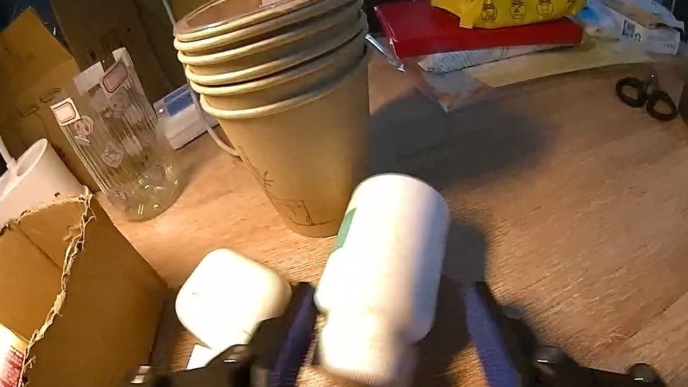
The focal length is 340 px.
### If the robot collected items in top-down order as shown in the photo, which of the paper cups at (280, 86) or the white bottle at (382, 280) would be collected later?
the white bottle

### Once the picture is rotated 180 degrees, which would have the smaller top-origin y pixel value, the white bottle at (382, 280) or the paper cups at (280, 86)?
the white bottle

